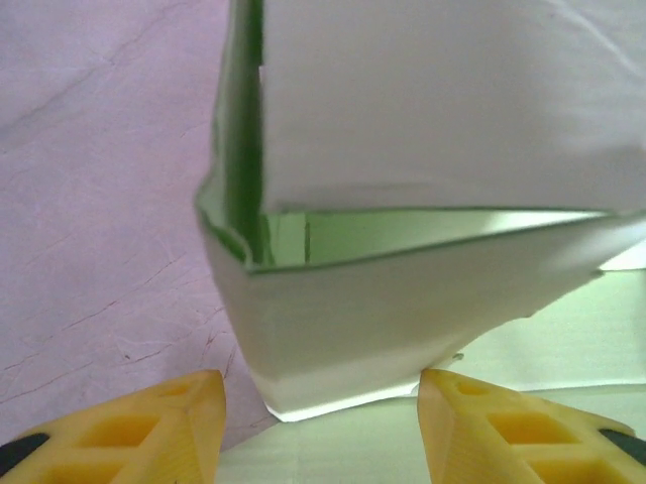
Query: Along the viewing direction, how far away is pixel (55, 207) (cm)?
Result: Looks like 14.8 cm.
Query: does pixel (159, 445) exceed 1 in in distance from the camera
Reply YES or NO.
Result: YES
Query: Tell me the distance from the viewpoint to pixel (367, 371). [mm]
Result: 92 mm, roughly.
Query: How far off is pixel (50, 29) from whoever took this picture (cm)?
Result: Its depth is about 21.3 cm.
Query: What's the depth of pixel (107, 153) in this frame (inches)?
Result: It's 6.5 in away.
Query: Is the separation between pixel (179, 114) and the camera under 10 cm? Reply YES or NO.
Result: NO
